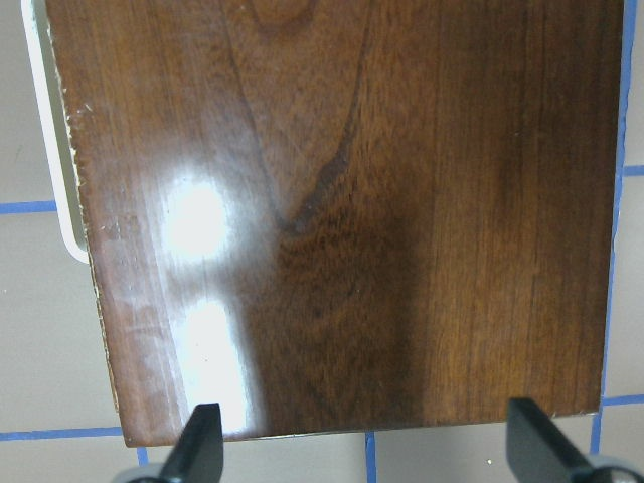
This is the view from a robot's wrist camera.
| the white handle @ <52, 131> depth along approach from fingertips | 12.4 centimetres |
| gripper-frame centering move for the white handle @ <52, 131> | 17.2 centimetres to the left, then 11.0 centimetres up |
